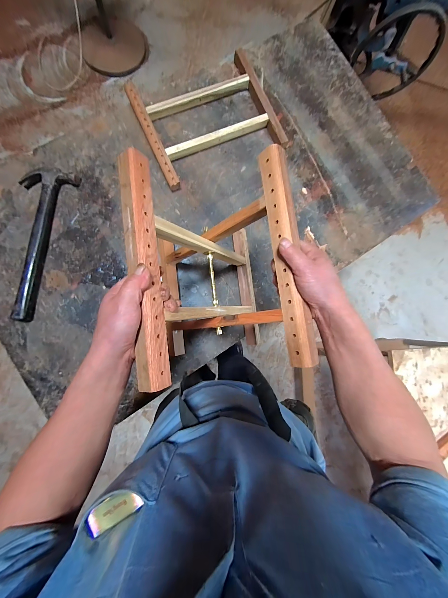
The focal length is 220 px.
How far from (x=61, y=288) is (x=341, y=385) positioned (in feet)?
2.21

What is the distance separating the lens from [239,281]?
60.8cm

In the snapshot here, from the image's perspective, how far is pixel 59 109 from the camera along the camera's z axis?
1.29m

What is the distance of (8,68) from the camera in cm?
124.6

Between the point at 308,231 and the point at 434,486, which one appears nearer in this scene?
the point at 434,486

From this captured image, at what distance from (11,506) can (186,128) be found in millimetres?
849

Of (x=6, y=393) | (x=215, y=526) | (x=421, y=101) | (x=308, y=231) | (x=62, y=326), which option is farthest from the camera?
(x=421, y=101)

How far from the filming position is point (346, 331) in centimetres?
28.8

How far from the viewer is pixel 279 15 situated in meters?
1.47

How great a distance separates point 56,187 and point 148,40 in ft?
5.06

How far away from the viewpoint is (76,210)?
597 mm

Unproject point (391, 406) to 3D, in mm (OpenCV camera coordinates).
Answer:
(211, 136, 274)

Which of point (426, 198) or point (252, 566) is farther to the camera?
point (426, 198)

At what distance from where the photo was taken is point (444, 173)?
4.942ft

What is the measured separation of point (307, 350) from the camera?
301 mm

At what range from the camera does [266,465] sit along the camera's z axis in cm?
26.1

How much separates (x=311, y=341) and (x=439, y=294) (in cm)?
173.7

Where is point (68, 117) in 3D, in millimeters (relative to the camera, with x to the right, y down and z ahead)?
(-922, -1077, 1287)

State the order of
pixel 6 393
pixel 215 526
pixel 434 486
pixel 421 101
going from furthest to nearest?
1. pixel 421 101
2. pixel 6 393
3. pixel 434 486
4. pixel 215 526

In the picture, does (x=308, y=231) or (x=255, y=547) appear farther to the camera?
(x=308, y=231)

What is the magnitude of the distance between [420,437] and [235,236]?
530mm

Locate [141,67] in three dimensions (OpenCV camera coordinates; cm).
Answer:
(-51.9, -145.8, 137.0)

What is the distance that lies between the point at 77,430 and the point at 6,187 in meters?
0.69
